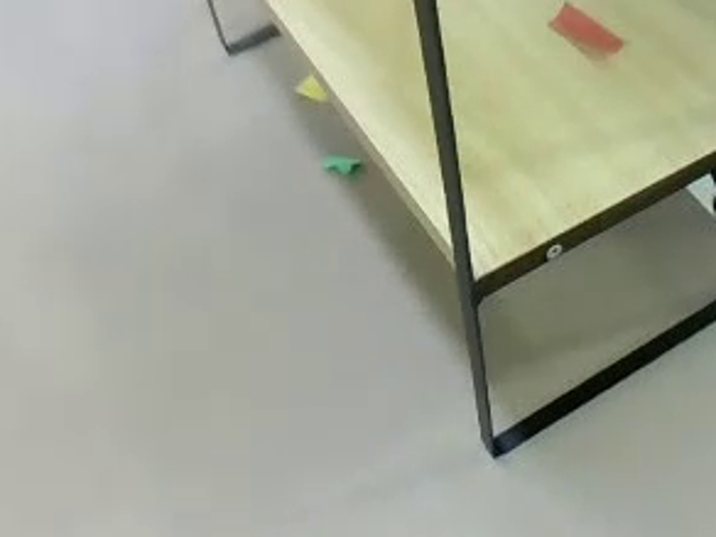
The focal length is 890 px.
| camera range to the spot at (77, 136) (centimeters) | 67.0 |
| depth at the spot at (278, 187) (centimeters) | 59.9 |
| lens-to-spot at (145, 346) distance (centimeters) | 54.3 |
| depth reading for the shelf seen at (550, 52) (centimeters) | 39.9 |
